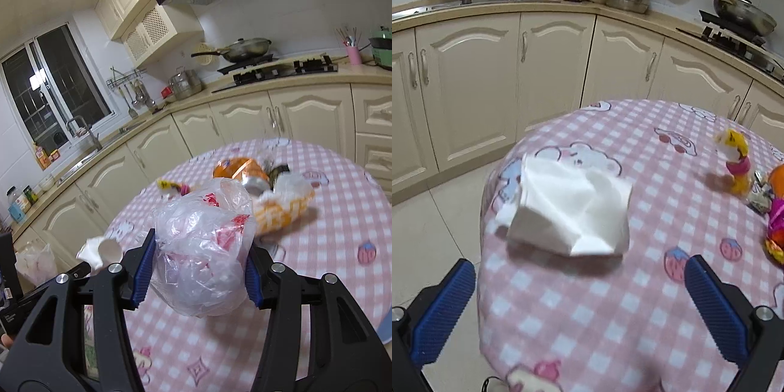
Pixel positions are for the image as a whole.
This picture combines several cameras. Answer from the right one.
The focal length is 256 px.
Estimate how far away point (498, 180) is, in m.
0.24
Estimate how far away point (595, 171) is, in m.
0.18
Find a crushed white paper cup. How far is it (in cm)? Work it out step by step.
Position in the image: (573, 213)
Edges: (555, 254), (579, 166)
Apparent size = sqrt((579 - 555)^2 + (254 - 166)^2) = 91 px
Actual size ≈ 6.6 cm
Distance = focal length * actual size / apparent size = 256 * 6.6 / 91 = 18.6 cm
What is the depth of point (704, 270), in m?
0.09
